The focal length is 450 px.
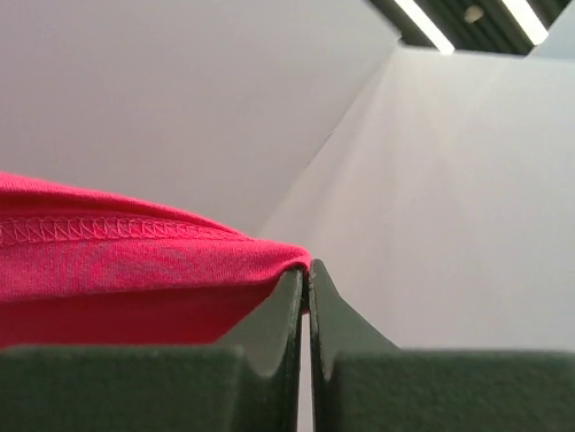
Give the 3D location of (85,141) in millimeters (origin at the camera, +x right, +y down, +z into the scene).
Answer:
(-260, -96, 591)

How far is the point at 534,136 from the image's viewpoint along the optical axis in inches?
17.78

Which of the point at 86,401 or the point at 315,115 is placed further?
the point at 315,115

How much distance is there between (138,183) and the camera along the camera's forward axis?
24.98 inches

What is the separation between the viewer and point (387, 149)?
0.600 metres

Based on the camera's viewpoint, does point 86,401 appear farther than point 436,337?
No

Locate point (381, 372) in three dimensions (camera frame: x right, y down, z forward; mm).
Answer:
(7, 11, 32)

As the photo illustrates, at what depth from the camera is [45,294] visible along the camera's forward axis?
0.126 meters

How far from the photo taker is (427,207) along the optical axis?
50.9 cm

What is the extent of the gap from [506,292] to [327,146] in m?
0.367

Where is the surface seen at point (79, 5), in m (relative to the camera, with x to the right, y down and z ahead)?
(-0.243, -0.247, 0.533)

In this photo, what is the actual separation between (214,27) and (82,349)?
0.617 m

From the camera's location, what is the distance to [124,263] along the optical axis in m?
0.127

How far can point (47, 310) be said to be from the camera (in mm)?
132

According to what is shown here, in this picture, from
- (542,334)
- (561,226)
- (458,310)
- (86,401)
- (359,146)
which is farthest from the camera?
(359,146)

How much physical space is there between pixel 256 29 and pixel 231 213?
26.8 centimetres

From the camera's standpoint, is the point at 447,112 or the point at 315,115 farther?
the point at 315,115

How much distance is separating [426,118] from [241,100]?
25.5 cm

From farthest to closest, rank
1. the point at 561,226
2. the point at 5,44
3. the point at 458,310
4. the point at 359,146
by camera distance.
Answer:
the point at 359,146 → the point at 5,44 → the point at 458,310 → the point at 561,226

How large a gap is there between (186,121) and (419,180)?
12.68 inches

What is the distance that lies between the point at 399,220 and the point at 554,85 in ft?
0.721

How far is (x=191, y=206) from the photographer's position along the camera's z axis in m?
0.672

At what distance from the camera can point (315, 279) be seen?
4.78 inches
